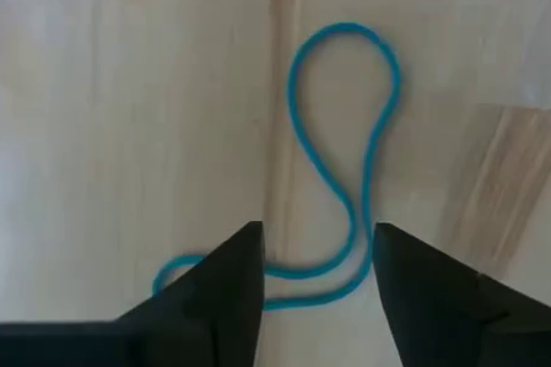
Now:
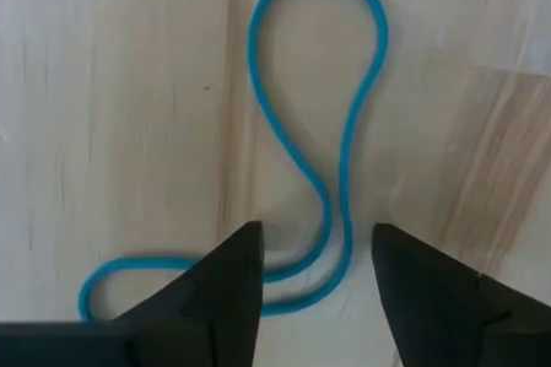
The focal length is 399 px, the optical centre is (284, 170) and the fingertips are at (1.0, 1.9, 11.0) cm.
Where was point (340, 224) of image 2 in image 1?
[363, 231]
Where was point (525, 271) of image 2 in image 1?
[528, 275]
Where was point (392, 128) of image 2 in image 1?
[406, 152]
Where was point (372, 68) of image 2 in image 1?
[388, 104]
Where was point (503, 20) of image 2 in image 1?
[499, 64]
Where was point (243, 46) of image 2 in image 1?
[284, 87]
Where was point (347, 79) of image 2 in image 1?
[368, 113]
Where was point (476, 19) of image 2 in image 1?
[476, 64]
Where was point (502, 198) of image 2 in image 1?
[504, 211]
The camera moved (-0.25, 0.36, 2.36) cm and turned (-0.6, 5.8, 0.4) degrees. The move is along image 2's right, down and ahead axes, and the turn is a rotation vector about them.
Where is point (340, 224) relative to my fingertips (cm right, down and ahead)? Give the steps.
Same point in image 1: (363, 231)
Lens distortion: small
With the camera's turn undone = (363, 231) rotated by (0.6, -5.8, -0.4) degrees = (322, 225)
Disparity in x = 322 - 340 = -18 px
Pixels from centre = 322 - 284 = 38 px
Depth = (focal length * move right - pixels from centre * move ahead) / disparity = (399 * (-0.25) - 38 * 2.36) / (-18) = (-99.75 - 89.68) / (-18) = -189.43 / (-18) = 10.5 cm
Right of the camera = (x - centre x) * depth / focal length = (340 - 284) * 10.5 / 399 = 1.5 cm
Down from the camera = (y - centre y) * depth / focal length = (224 - 170) * 10.5 / 399 = 1.4 cm
From the fingertips = (right, down, depth) - fingertips = (1.5, 1.4, 10.5) - (1.0, 1.9, 11.0) = (0.5, -0.5, -0.5) cm
Would closing now pinch that exact spot? yes
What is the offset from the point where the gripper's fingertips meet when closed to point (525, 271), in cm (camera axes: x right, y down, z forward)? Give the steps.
Same point in image 1: (528, 275)
Lens distortion: small
With the camera's turn undone = (528, 275) rotated by (0.6, -5.8, -0.4) degrees = (476, 264)
Disparity in x = 476 - 525 = -49 px
Pixels from centre = 476 - 284 = 192 px
Depth = (focal length * move right - pixels from centre * move ahead) / disparity = (399 * (-0.25) - 192 * 2.36) / (-49) = (-99.75 - 453.12) / (-49) = -552.87 / (-49) = 11.3 cm
Right of the camera = (x - centre x) * depth / focal length = (525 - 284) * 11.3 / 399 = 6.8 cm
Down from the camera = (y - centre y) * depth / focal length = (271 - 170) * 11.3 / 399 = 2.9 cm
From the fingertips = (right, down, depth) - fingertips = (6.8, 2.9, 11.3) - (1.0, 1.9, 11.0) = (5.8, 1.0, 0.3) cm
Would closing now pinch that exact spot? no
